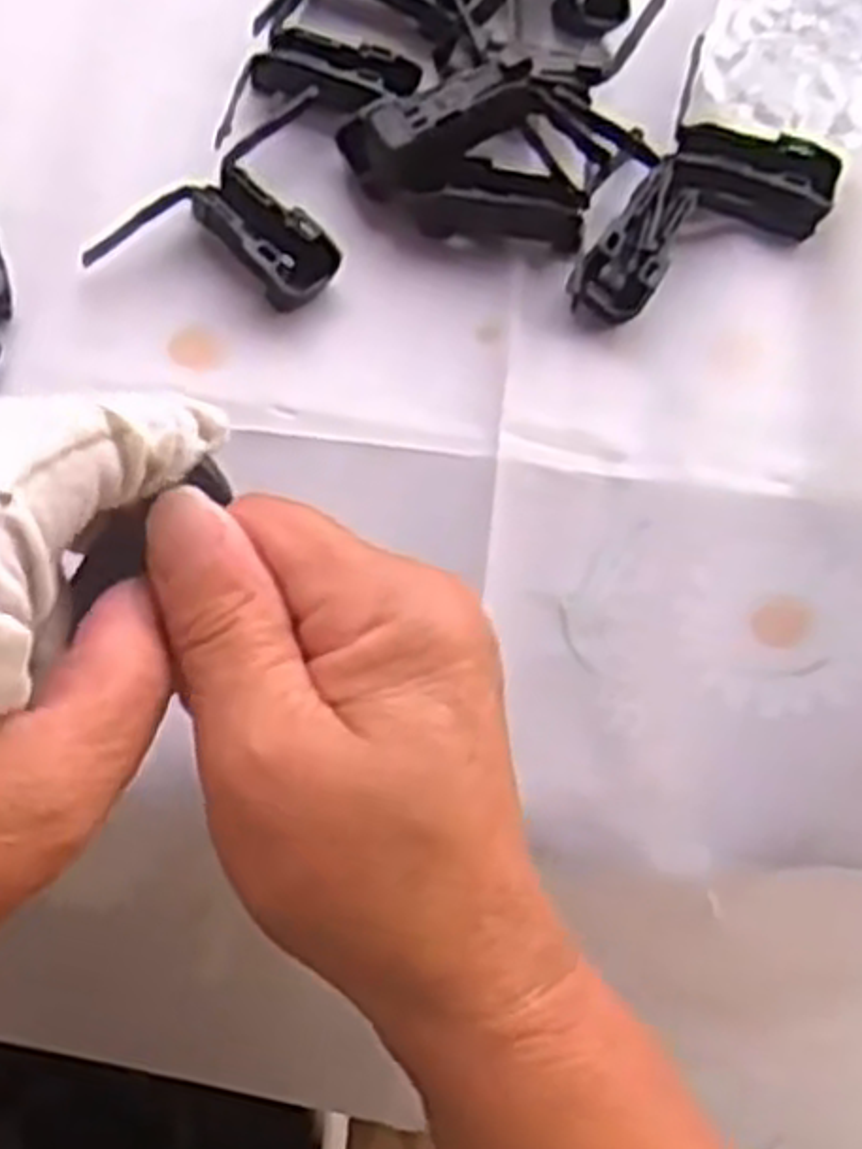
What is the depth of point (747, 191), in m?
0.37
